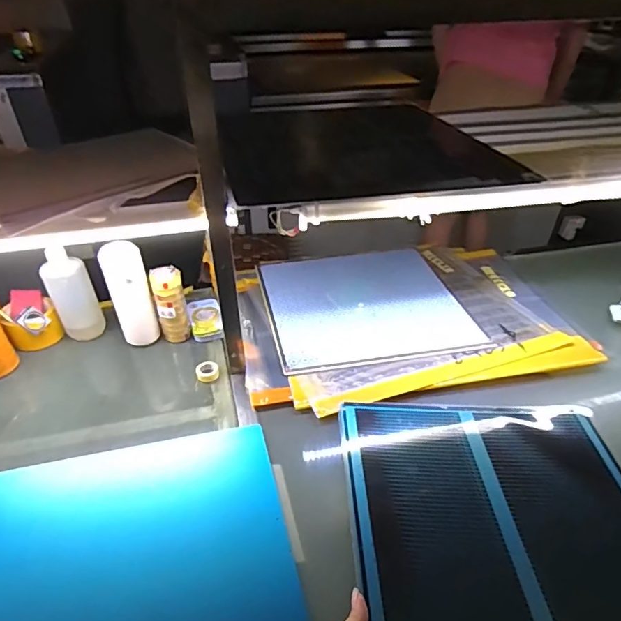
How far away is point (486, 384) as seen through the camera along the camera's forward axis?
763mm

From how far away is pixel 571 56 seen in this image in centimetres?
162.6

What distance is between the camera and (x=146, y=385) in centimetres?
82.6

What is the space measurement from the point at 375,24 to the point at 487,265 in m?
1.521

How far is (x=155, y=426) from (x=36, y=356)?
0.288 m

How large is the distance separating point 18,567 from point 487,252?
3.443 feet

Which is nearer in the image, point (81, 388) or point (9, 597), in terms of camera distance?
point (9, 597)

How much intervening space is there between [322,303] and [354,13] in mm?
1652

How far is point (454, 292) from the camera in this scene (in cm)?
98.6

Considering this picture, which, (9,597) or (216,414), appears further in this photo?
(216,414)

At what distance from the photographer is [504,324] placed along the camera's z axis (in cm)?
88.2

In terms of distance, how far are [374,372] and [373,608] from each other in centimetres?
39.2

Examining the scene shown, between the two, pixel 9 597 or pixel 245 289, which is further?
pixel 245 289

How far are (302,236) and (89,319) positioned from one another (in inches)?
40.08

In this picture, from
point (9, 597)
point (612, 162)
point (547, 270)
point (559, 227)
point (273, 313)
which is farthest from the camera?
point (559, 227)

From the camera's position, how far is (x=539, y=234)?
7.148 ft

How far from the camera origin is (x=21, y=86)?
4.480ft

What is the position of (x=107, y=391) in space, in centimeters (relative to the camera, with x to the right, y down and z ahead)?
(-35.5, 14.6, 79.2)

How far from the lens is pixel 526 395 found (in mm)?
759

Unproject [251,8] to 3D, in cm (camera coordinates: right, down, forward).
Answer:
(-22.3, -107.7, 195.0)

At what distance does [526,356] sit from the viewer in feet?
2.637

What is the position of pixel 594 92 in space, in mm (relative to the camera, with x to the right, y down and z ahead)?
(1025, -756, 1892)

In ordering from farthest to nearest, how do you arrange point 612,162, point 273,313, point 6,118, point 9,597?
1. point 6,118
2. point 273,313
3. point 612,162
4. point 9,597
